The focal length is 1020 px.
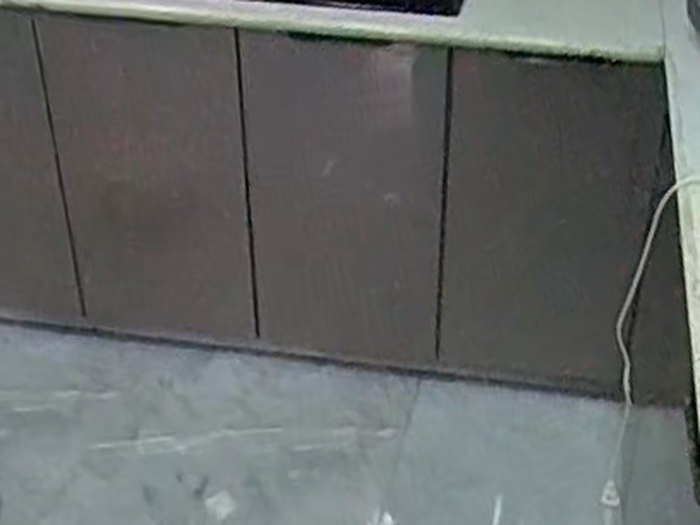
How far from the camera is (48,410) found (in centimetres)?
205.8

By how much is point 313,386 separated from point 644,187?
2.725 feet

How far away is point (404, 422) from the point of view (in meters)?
2.115

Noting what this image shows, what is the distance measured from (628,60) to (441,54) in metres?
0.351

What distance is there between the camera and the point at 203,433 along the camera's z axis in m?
2.013

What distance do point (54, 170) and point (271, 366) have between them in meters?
0.599

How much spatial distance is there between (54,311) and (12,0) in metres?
0.745

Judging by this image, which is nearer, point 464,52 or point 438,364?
point 464,52

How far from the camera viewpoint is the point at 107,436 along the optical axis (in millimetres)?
1998

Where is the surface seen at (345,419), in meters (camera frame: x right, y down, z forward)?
(-0.007, 0.323, 2.096)

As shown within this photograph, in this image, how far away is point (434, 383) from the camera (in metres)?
2.242

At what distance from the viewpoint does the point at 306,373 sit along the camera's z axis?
86.60 inches

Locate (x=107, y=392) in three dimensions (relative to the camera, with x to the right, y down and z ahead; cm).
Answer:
(-48.6, 26.2, 210.3)

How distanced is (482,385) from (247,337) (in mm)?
534

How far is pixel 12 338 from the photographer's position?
2.104 metres

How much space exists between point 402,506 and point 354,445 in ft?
0.593

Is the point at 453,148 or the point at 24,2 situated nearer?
the point at 24,2

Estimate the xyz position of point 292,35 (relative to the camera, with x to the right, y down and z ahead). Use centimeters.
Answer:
(-10.4, -42.0, 190.9)

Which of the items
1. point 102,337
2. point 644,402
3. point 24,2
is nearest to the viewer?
point 24,2

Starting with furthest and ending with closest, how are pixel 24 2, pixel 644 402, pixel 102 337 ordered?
1. pixel 102 337
2. pixel 644 402
3. pixel 24 2

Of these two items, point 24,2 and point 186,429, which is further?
point 186,429

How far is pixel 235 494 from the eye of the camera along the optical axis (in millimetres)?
1923

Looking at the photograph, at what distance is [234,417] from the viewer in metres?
2.037
